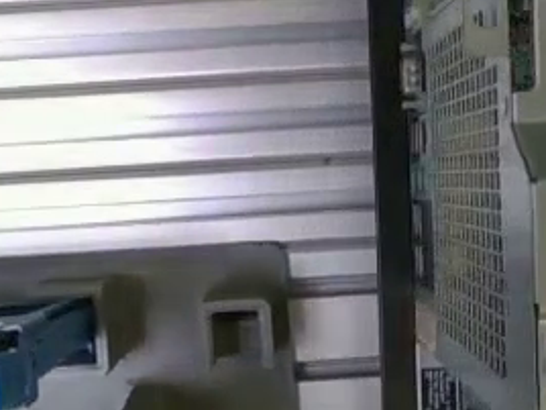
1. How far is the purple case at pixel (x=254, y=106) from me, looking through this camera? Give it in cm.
no purple case visible
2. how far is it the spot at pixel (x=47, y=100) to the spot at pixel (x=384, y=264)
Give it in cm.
17.2
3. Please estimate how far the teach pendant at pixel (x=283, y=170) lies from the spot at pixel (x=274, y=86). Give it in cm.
can't see any teach pendant
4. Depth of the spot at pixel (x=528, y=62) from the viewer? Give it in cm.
22.4
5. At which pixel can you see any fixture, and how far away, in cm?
(x=186, y=404), 37.2 cm
